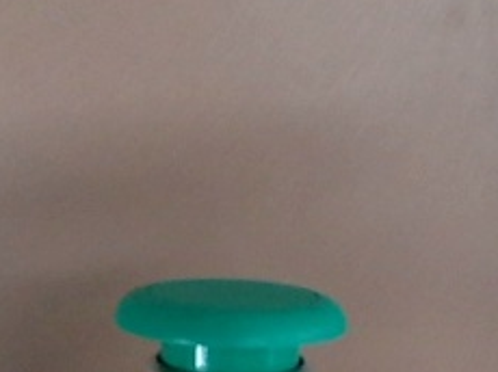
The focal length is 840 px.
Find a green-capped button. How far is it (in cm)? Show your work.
Location: (226, 329)
Edge pixels: (128, 331), (345, 331)
Size in the image = 345 - 128 = 217 px
True size ≈ 3.5 cm
Depth = focal length · true size / size in the image = 840 · 3.5 / 217 = 13.5 cm
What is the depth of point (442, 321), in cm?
30.6
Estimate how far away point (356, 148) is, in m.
0.291
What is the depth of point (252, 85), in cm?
28.6
